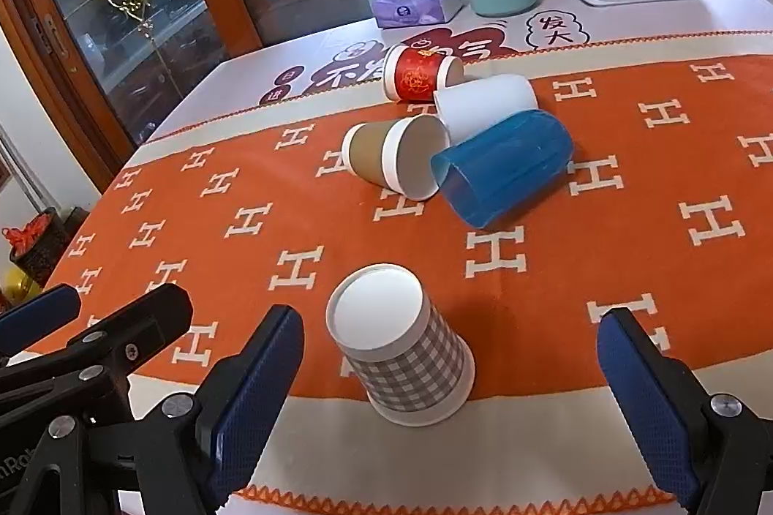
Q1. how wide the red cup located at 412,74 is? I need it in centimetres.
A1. Around 6.1 centimetres across.

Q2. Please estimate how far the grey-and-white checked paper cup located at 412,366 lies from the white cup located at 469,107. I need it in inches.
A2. Looks like 10.2 inches.

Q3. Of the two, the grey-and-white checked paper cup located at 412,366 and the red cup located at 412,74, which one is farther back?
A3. The red cup is deeper.

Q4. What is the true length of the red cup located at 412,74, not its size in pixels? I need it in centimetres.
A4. around 9.2 centimetres

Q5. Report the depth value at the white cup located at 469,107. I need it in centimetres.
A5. Around 41.1 centimetres.

